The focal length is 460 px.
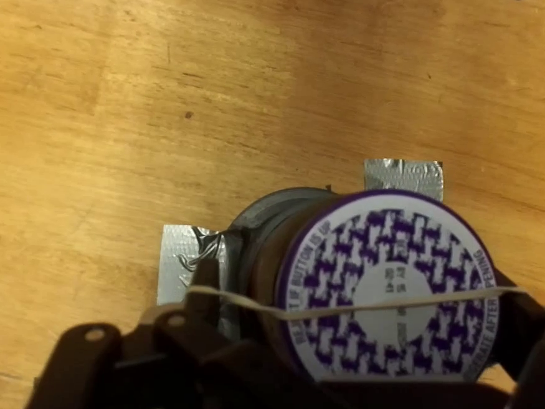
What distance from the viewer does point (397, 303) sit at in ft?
0.418

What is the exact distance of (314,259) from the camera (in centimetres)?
12.6

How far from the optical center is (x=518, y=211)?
28.2cm

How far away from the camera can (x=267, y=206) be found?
10.19 inches

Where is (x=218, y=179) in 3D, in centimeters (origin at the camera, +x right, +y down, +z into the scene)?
(-3.1, -1.4, 26.3)

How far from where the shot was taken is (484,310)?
0.435 ft

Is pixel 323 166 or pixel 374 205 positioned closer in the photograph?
pixel 374 205

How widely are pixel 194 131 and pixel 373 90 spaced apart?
11.1 cm

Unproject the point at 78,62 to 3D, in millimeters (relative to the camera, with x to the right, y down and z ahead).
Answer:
(-111, -82, 259)

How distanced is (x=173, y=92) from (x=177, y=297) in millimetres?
118

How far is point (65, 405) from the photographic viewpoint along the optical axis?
8.2 cm

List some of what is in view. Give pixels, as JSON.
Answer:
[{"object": "cream band", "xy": [349, 308]}]

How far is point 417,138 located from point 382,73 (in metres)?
0.044

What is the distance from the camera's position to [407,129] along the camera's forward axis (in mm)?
279

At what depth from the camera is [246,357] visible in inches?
3.62

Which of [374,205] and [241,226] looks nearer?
[374,205]

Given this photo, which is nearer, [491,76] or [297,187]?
[297,187]

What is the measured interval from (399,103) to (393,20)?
5.2 cm
